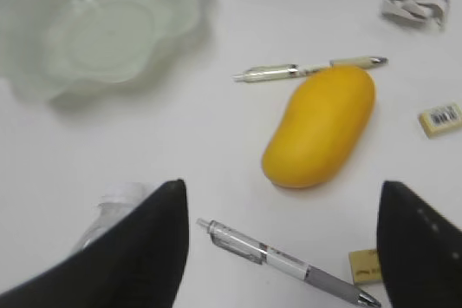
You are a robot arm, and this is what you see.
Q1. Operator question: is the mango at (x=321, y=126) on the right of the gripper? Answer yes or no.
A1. Yes.

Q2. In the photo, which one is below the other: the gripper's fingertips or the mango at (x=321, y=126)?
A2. The gripper's fingertips.

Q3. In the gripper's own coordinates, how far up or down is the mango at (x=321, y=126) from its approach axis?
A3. 6.1 centimeters down.

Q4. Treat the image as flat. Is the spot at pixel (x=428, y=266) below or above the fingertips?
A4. Below.

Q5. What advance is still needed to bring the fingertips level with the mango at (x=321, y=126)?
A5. Approximately 19.4 centimeters.

